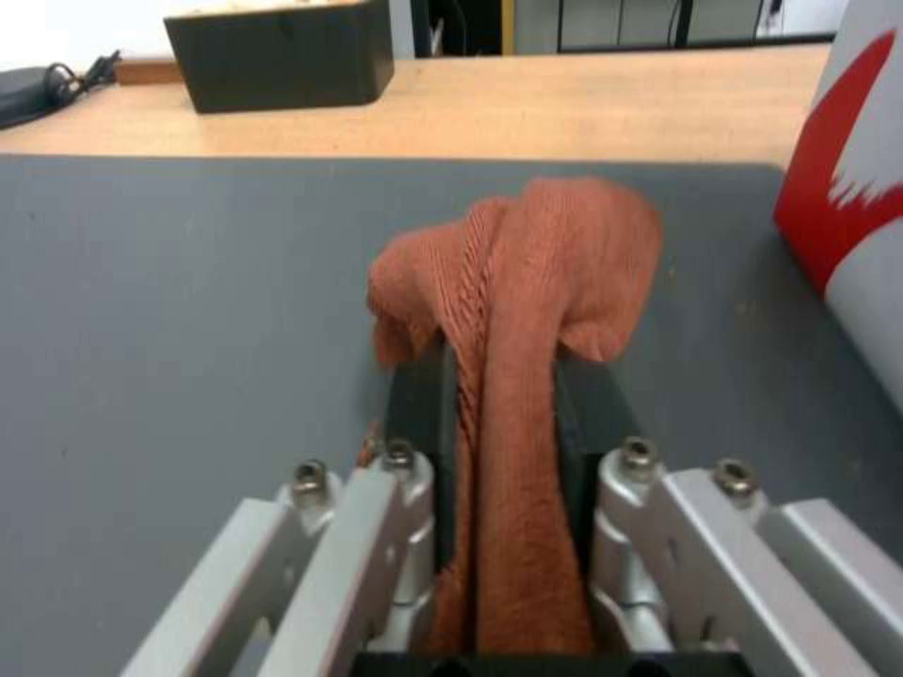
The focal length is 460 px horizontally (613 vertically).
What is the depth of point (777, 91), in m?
0.422
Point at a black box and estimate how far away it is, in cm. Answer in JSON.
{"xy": [293, 55], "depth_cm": 48.0}
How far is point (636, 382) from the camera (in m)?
0.217
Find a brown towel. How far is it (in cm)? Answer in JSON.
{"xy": [541, 269], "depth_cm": 12.3}
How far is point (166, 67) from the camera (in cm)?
62.8
